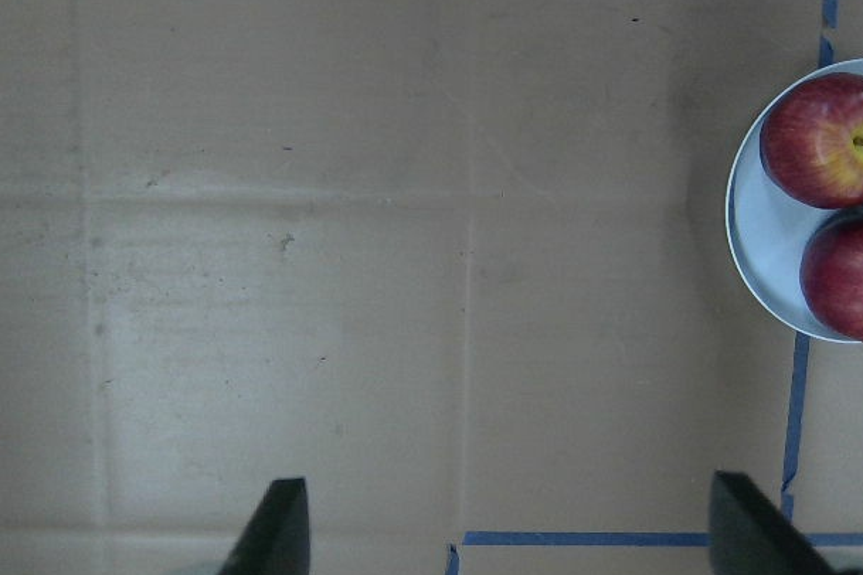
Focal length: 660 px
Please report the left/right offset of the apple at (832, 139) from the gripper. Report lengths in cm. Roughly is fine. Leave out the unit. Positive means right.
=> 20
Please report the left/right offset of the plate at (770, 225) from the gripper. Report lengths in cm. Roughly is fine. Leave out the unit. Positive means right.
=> 19
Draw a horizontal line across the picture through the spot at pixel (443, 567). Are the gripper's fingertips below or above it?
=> above
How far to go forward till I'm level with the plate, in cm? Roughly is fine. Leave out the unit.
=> 28
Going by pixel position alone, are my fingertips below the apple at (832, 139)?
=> yes
